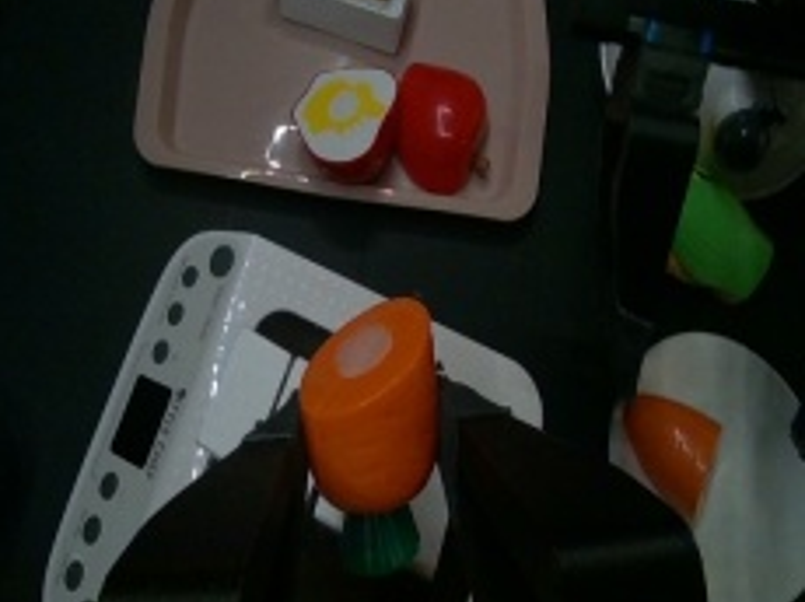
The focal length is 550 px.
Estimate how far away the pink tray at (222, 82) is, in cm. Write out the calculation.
Physical span ~ 22.9 cm
Edges: (147, 25), (546, 78)
Span in pixels = sqrt((546 - 147)**2 + (78 - 25)**2) = 403 px
Distance = focal length * physical span / span in pixels = 550 * 22.9 / 403 = 31.3 cm
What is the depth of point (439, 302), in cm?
27.8
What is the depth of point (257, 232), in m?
0.287
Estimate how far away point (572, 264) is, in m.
0.286
